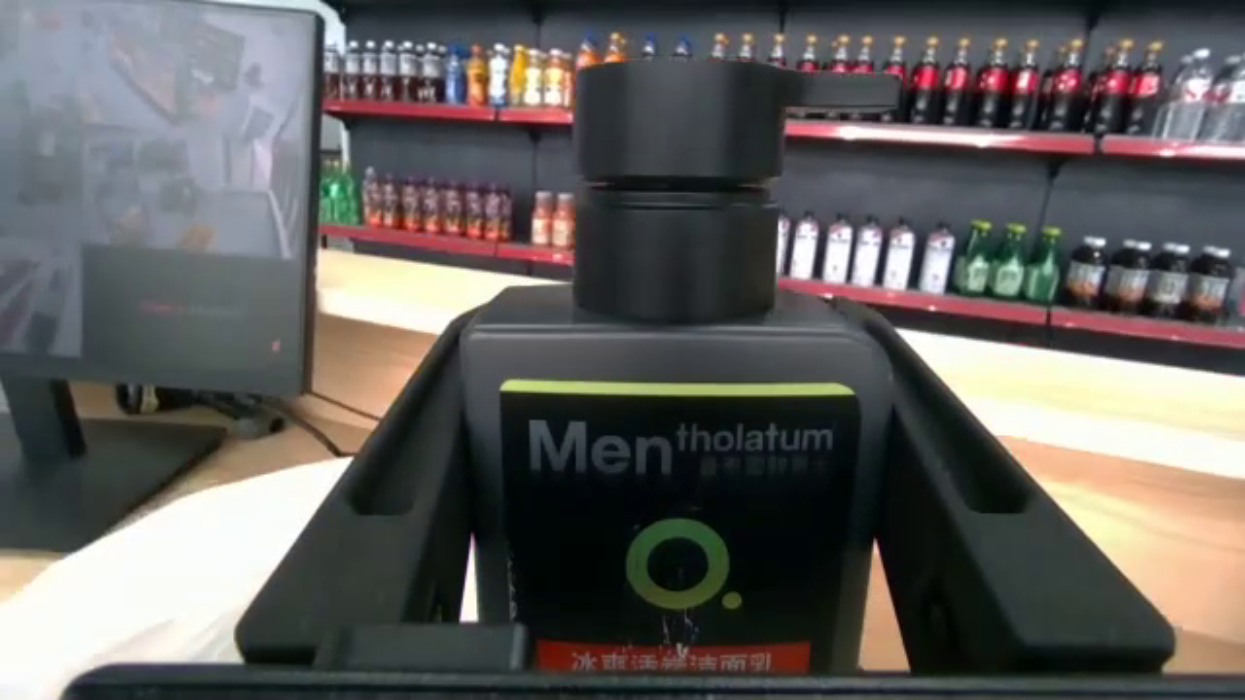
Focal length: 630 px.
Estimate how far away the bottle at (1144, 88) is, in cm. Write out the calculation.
Real span ≈ 20.4 cm
Endpoints: (1140, 133), (1150, 42)
Span in pixels = √((1150 − 1140)² + (133 − 42)²) = 92 px
Depth = focal length × real span / span in pixels = 630 × 20.4 / 92 = 139.7 cm
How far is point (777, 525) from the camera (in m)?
0.088
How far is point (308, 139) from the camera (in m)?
0.444
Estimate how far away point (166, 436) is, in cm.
55.9
